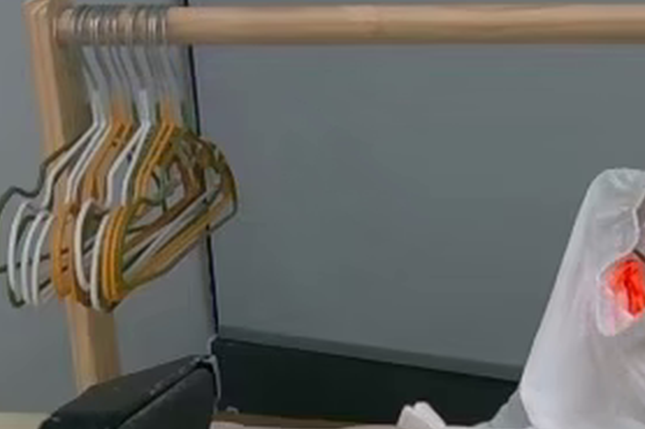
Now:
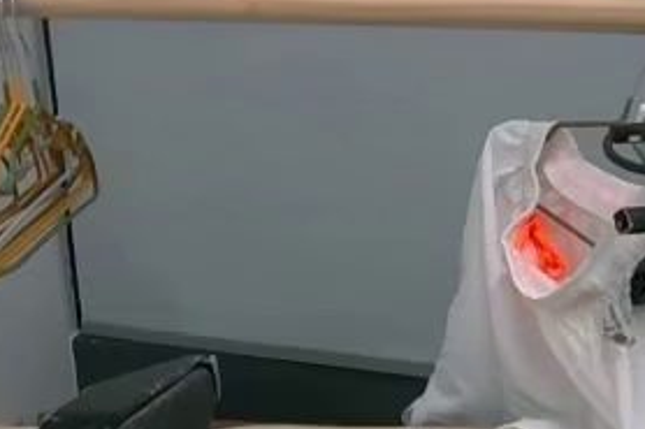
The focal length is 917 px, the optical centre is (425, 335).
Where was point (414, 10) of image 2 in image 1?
[535, 30]
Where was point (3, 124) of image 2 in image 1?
[154, 143]
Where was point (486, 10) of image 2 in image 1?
[605, 29]
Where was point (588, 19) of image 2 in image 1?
out of view
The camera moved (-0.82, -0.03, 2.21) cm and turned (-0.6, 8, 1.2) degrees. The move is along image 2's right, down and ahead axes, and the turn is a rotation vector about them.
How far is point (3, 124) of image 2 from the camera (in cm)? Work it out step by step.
In image 1: (154, 143)
Lens distortion: small
With the camera's turn undone = (154, 143) rotated by (0.6, -8, -1.2) degrees = (3, 130)
Disparity in y = 130 - 124 = 6 px, too small to triangulate
Estimated depth ≈ 62.4 cm
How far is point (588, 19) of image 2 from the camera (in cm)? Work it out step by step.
In image 1: out of view, so can't triangulate
Estimated depth ≈ 55.4 cm
